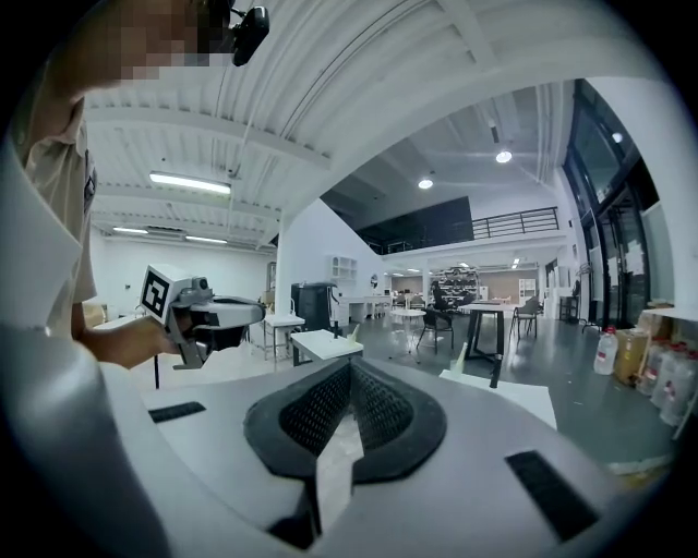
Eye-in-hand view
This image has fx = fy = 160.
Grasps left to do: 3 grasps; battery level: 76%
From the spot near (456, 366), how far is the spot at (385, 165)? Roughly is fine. 755 cm
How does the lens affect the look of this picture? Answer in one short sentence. The fisheye lens bends straight lines and leaves the corners dark.
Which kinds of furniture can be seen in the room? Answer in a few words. Tables, chairs, stools and shelves
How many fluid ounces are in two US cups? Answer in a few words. 16 fluid ounces
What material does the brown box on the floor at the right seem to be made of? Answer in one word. Cardboard
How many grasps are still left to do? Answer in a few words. 3 grasps
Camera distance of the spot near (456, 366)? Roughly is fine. 79 cm
